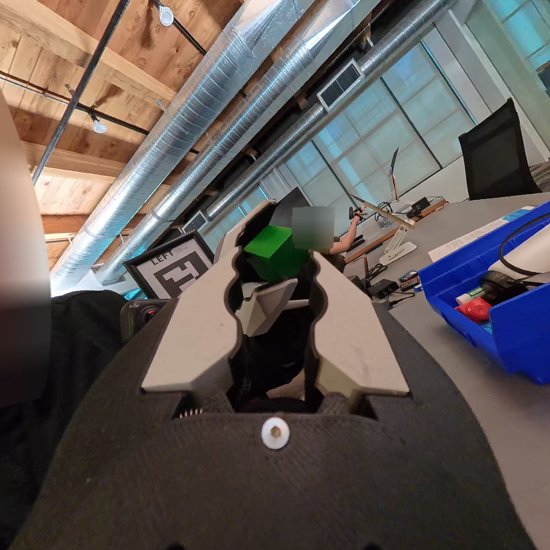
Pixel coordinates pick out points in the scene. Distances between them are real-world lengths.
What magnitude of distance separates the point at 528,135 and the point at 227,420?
5.48 meters

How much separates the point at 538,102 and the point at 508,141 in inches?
157.84

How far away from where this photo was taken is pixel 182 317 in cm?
8.4

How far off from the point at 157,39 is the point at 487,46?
4.54 meters

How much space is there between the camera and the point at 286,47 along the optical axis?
287.3 centimetres

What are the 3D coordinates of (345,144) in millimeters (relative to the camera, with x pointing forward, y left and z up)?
(4611, -1417, 2602)

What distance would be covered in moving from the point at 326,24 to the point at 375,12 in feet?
4.39

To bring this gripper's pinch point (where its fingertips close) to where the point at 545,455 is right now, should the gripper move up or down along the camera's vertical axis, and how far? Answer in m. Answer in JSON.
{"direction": "down", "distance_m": 0.162}

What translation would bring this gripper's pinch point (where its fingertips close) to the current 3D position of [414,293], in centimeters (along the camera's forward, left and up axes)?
(47.2, -37.8, -6.6)

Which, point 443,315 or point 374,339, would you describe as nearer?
point 374,339

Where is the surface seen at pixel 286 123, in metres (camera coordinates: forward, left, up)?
(4.496, -0.232, 2.949)

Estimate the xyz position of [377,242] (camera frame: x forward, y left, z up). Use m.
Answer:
(1.661, -0.741, 0.232)

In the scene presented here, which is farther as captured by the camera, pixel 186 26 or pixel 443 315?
pixel 186 26

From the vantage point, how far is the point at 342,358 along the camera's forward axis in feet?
0.23

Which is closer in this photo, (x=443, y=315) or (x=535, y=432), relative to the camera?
(x=535, y=432)

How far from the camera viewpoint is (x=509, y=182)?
1.09m

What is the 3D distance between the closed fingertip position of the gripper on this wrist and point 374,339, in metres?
0.09

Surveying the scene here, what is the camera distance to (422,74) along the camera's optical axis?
3976 mm

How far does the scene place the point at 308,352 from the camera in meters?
0.08

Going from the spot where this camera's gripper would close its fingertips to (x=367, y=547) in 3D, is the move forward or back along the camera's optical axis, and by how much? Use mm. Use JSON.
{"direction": "back", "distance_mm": 114}

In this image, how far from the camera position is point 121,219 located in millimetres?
3306

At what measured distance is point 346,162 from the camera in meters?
4.68

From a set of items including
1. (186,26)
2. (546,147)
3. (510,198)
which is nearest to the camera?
(510,198)

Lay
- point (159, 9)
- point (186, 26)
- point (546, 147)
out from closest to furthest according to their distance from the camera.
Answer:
point (159, 9) → point (186, 26) → point (546, 147)

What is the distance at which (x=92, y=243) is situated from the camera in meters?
3.34

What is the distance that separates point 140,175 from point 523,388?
350.9cm

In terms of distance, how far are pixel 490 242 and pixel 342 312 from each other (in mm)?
450
